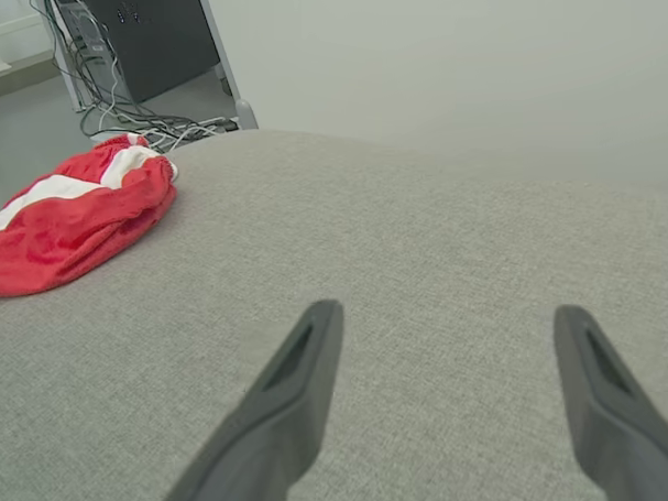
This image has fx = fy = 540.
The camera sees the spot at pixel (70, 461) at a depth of 0.27 m.
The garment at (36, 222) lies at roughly 0.43 m from the camera.
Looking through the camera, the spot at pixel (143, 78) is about 2.28 m away.
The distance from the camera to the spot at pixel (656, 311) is 0.24 m.
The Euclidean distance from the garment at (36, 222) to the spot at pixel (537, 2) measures 0.55 m.
